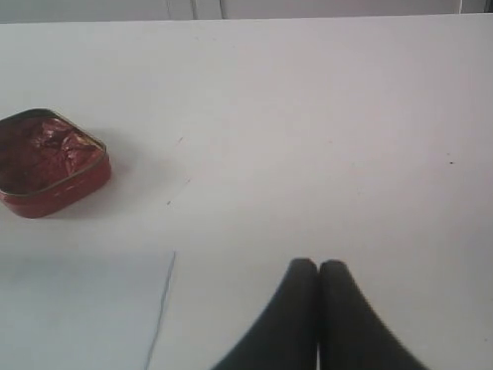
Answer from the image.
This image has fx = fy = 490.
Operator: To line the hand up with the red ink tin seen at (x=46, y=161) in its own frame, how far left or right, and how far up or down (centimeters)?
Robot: The gripper should go 22 cm to the left and 7 cm down.
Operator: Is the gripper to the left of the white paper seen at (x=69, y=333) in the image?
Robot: Nope.
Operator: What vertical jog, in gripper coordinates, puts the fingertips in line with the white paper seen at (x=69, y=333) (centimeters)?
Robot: The up/down move of the end effector in its own frame that lines it up with the white paper seen at (x=69, y=333) is 13 cm down.
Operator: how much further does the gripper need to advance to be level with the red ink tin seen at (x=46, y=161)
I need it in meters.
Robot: Looks like 0.29 m.
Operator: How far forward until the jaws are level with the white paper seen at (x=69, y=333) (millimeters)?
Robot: Something like 143 mm.
